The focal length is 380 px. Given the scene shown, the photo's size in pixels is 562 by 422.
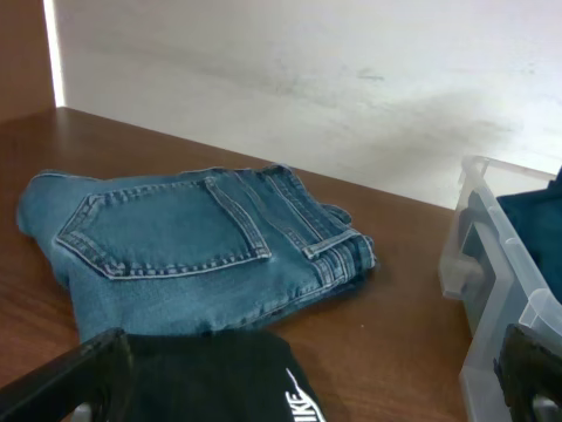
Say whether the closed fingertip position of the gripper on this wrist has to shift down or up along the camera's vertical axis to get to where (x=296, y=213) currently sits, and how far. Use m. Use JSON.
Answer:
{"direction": "up", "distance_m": 0.031}

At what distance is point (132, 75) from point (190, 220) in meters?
0.420

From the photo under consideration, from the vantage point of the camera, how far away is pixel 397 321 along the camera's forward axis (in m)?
0.357

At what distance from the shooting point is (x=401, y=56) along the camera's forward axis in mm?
526

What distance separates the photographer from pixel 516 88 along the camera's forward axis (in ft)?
1.633

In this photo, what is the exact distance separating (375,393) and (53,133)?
59.4 centimetres

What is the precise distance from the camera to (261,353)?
0.253 metres

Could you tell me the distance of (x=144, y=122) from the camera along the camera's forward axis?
2.278 ft

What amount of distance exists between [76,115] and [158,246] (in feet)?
1.637

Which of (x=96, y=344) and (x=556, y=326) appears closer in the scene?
(x=96, y=344)

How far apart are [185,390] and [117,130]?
21.83 inches

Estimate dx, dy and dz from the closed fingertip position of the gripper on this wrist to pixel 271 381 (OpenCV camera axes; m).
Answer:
(-0.015, 0.071, 0.140)

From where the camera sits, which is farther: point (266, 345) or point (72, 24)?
point (72, 24)

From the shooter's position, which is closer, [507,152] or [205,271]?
[205,271]

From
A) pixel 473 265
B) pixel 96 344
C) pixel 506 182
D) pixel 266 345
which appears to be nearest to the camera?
pixel 96 344

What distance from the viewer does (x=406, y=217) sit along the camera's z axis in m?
0.550

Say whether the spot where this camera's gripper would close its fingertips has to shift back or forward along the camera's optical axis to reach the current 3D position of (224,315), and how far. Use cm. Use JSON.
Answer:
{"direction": "forward", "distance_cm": 19.1}

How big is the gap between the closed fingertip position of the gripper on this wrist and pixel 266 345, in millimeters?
177

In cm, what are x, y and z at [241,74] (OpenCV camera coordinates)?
(-6.0, -21.4, 60.6)

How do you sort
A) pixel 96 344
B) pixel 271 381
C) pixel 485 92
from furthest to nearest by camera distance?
pixel 485 92
pixel 271 381
pixel 96 344

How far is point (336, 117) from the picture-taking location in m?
0.591

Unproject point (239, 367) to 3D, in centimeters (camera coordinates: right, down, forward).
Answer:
(-2.5, 9.7, 24.0)

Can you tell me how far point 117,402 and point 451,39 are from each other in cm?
56.2

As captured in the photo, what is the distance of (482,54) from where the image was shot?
0.494 metres

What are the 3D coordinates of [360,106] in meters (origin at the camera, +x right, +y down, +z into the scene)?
(0.122, -0.160, 0.573)

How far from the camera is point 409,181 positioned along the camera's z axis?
602 millimetres

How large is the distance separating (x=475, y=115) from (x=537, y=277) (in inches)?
15.07
